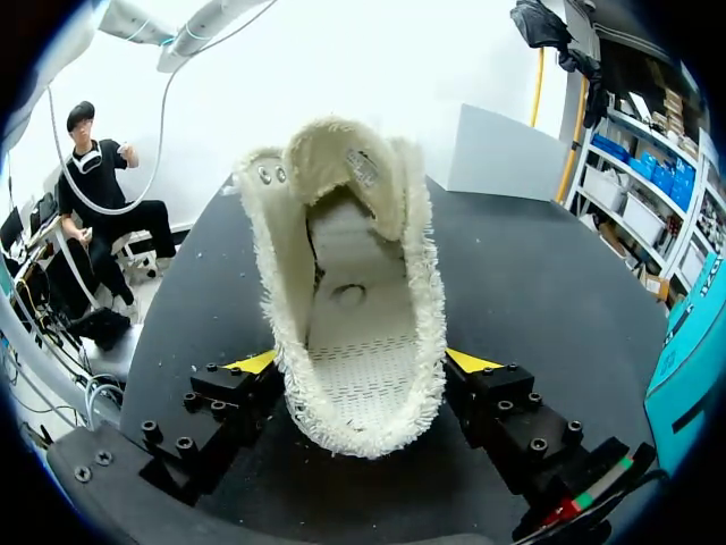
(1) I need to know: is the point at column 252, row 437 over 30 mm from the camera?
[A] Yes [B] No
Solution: A
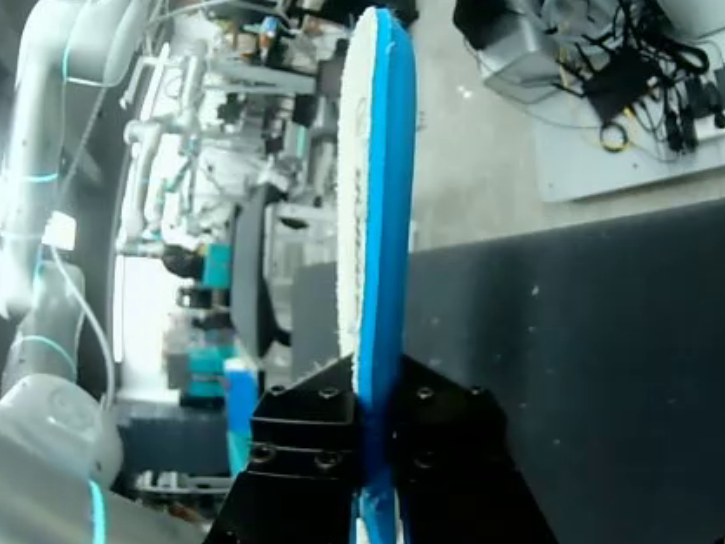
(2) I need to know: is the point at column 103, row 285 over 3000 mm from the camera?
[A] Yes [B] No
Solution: A
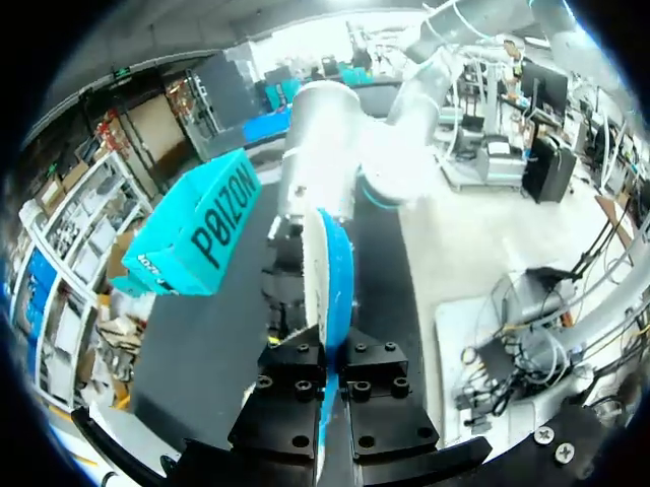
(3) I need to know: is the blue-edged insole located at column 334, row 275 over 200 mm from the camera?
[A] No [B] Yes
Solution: A
